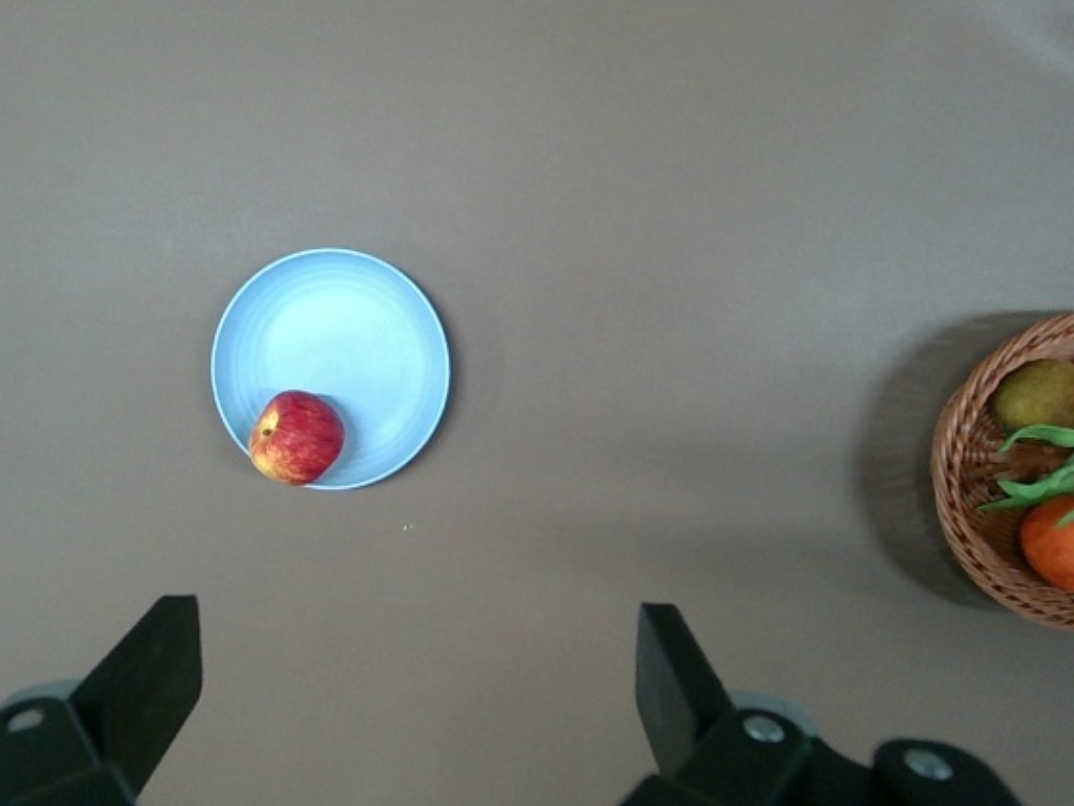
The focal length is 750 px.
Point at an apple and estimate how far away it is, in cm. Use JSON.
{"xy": [296, 442], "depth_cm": 57.8}
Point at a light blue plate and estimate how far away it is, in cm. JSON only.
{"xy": [330, 323], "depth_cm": 62.8}
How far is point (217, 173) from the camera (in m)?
0.63
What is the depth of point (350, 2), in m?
0.62
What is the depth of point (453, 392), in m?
0.63
